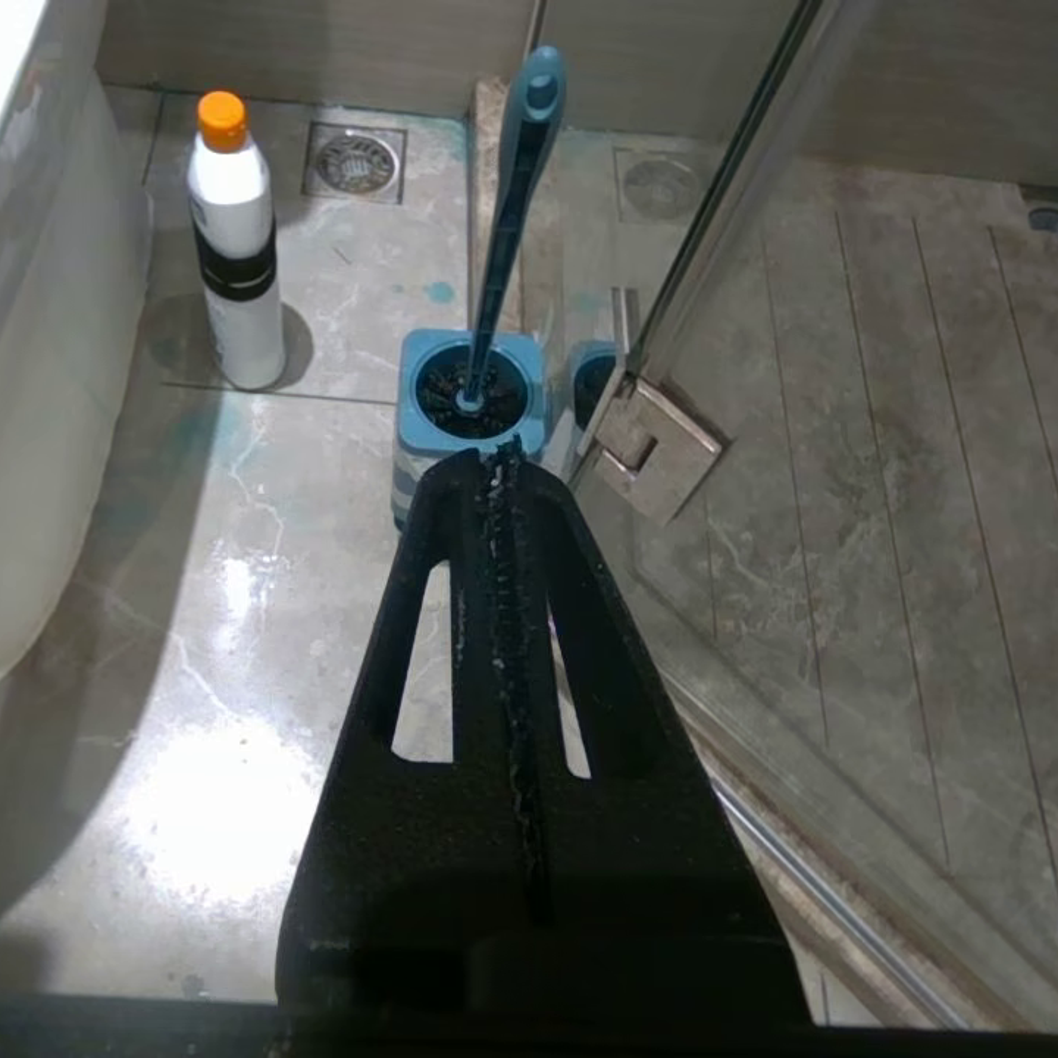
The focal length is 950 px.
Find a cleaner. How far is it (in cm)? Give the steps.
Pixel: (232, 244)
Endpoints: (195, 246), (275, 234)
Size in the image = √((275 − 195)² + (246 − 234)²) = 81 px
True size ≈ 5.9 cm
Distance = focal length × true size / size in the image = 950 × 5.9 / 81 = 69.2 cm
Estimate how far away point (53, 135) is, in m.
0.489
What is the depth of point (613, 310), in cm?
50.0
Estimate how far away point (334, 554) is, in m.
0.789
